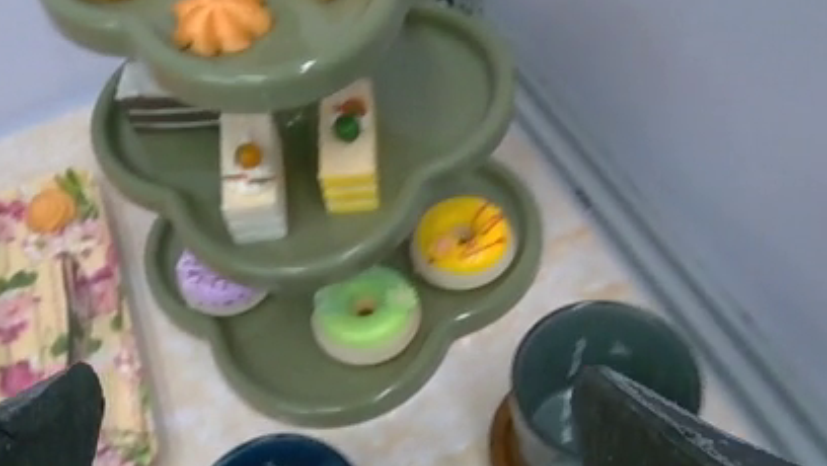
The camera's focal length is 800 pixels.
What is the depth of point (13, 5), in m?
0.65
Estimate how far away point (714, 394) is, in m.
0.48
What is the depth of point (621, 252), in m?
0.57
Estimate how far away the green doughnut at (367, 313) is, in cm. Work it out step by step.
Actual size ~ 6.9 cm
Edge pixels: (316, 339), (418, 297)
Size in the image = sqrt((418 - 316)**2 + (339 - 297)**2) = 110 px
Distance = focal length * actual size / size in the image = 800 * 6.9 / 110 = 50.2 cm
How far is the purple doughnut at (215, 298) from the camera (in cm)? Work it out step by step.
Actual size ~ 5.5 cm
Edge pixels: (174, 269), (241, 307)
Size in the image = sqrt((241 - 174)**2 + (307 - 269)**2) = 77 px
Distance = focal length * actual size / size in the image = 800 * 5.5 / 77 = 57.1 cm
